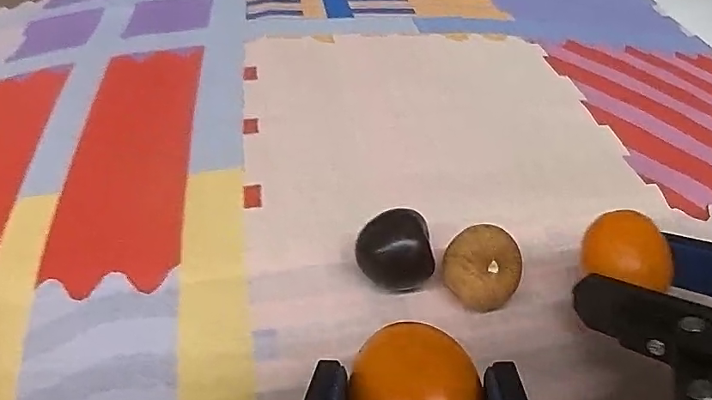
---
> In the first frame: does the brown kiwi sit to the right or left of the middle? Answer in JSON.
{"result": "right"}
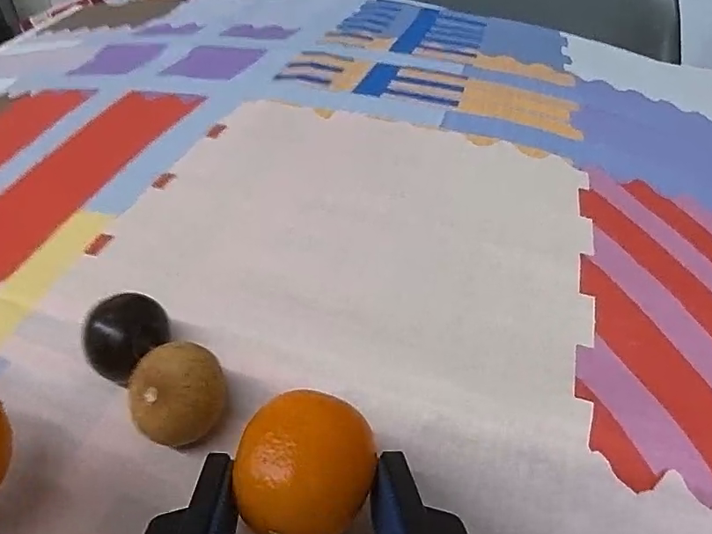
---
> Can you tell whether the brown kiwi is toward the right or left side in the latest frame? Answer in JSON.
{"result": "left"}
